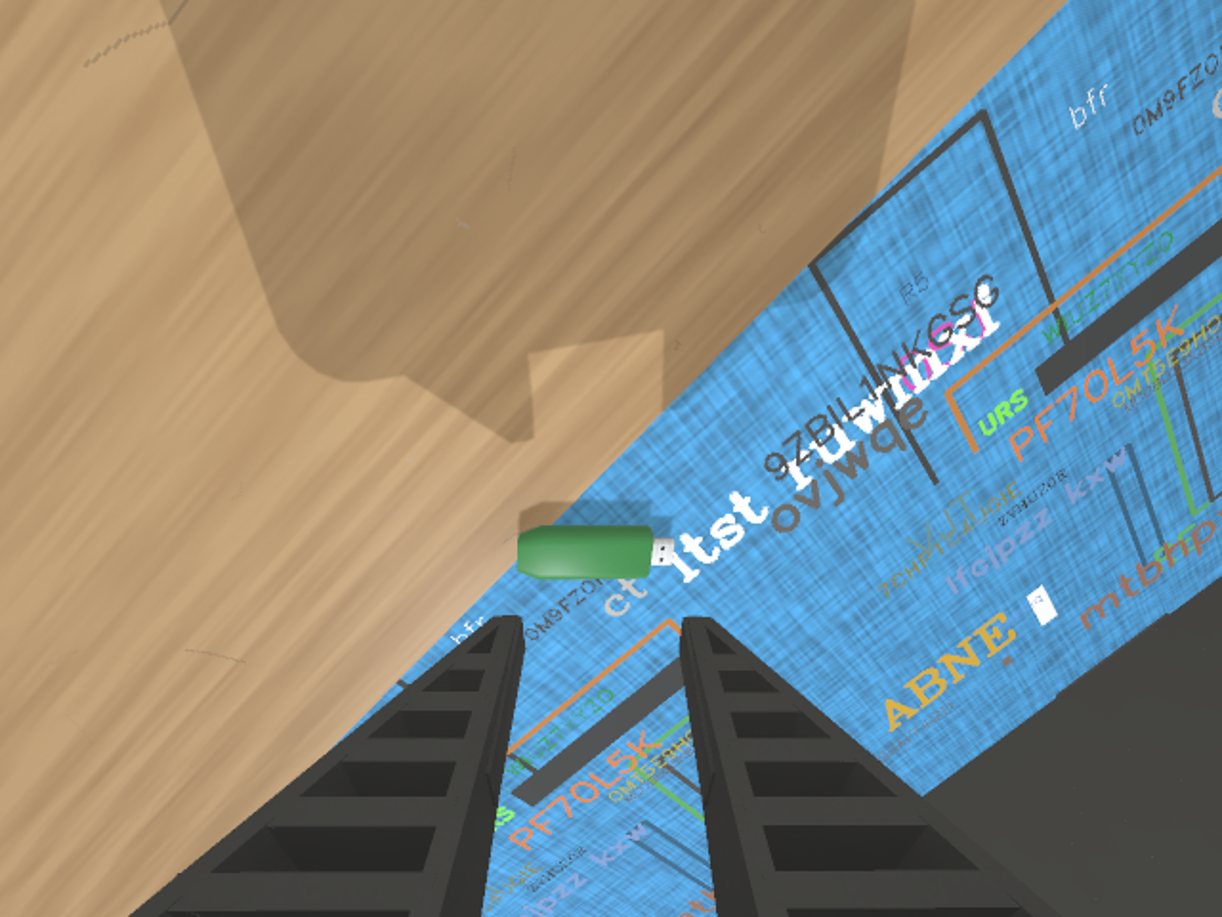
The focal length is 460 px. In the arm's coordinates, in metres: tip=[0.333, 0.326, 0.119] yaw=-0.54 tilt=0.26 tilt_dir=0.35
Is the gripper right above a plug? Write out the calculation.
Plug: at (590, 553)
Going straight down, the gripper lands at: (584, 555)
Gap right in the picture ≈ 0.002 m
Gap up in the picture ≈ 0.000 m
Picture right, in the arm's axes = (cos(yaw), sin(yaw)) = (cos(-0.54), sin(-0.54)) = (0.858, -0.514)
Picture up, in the arm's axes = (-sin(yaw), cos(yaw)) = (0.514, 0.858)
Move = gap right · picture right + gap up · picture up = 0.002 · (0.858, -0.514) + 0.000 · (0.514, 0.858) = (0.002, -0.001) m
Target = tip + move = (0.333, 0.326) + (0.002, -0.001) = (0.335, 0.325) m
Length of the move = √(0.002² + (-0.001)²) = 0.002 m
Lined up (within 0.02 m)? 0.002 < 0.02, so yes
